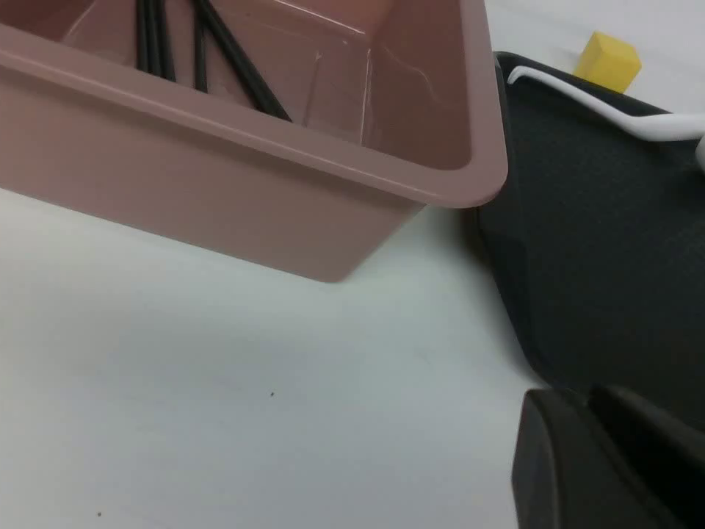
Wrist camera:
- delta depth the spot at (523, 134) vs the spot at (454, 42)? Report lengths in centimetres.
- Approx. 13.4 cm
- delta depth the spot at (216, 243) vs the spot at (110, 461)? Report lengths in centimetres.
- Approx. 6.6 cm
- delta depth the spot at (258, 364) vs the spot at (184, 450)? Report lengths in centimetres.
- Approx. 3.3 cm
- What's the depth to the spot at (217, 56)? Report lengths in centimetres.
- Approx. 39.1 cm
